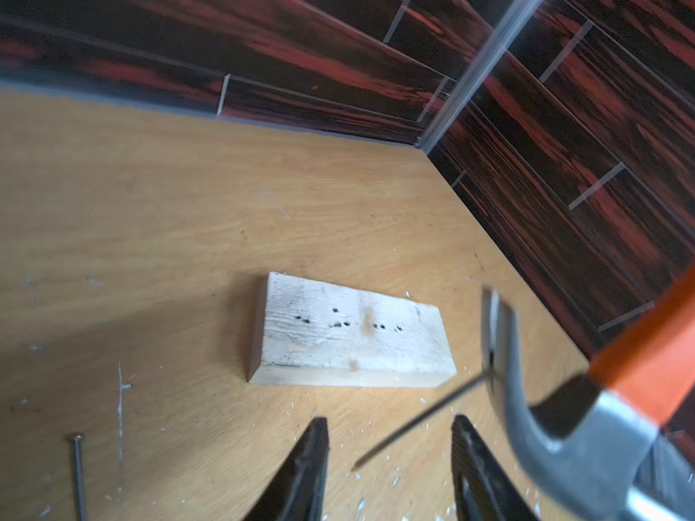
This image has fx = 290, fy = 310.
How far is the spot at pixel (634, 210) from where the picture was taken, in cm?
The depth is 48.3 cm.
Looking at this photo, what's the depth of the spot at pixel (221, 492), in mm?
I'd estimate 198 mm.
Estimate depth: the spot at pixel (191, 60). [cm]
I'd say 36.7 cm.
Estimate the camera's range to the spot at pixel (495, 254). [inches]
Its depth is about 23.5 in.
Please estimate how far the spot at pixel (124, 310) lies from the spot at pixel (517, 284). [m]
My estimate is 0.612 m.
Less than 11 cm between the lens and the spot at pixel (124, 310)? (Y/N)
N
